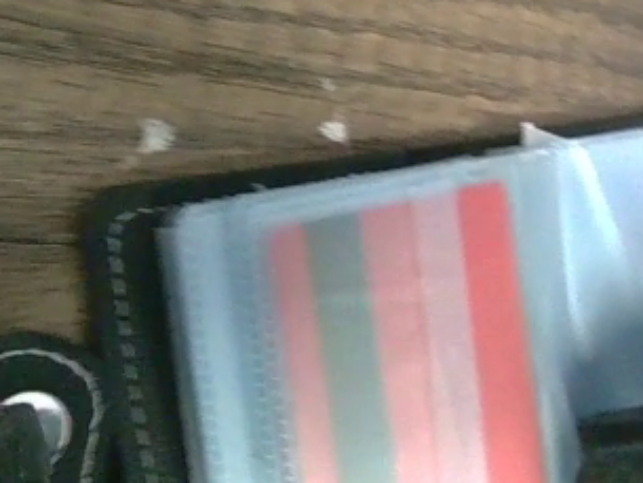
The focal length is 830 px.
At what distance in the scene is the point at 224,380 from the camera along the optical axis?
4.69 inches

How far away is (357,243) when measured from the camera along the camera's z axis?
0.429 ft

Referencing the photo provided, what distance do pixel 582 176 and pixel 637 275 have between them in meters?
0.03

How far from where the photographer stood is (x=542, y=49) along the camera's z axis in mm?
176

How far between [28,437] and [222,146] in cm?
5.1

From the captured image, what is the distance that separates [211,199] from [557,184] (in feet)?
0.24

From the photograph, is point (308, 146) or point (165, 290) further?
point (308, 146)

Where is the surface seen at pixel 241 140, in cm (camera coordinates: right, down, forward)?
(-1.2, -1.6, 13.2)

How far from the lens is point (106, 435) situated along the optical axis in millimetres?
117

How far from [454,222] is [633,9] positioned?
9.4 centimetres

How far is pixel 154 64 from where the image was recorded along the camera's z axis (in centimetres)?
12.3

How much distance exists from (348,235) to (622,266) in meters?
0.08

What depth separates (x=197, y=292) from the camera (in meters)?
0.12

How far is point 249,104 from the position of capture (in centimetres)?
13.3

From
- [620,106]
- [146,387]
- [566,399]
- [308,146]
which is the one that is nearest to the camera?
[146,387]

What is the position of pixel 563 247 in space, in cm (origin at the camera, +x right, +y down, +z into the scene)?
(4.9, 0.1, 16.4)

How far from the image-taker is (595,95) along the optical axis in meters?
0.19

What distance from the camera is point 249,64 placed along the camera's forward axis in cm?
13.3

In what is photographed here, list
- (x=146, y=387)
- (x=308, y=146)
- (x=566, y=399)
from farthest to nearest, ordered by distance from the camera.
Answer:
(x=566, y=399) > (x=308, y=146) > (x=146, y=387)

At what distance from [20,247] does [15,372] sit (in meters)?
0.02

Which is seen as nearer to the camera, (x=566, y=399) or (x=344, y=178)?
(x=344, y=178)

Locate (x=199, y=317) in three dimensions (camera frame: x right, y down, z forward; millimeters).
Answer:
(-16, 10, 117)

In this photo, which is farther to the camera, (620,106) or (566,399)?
(620,106)
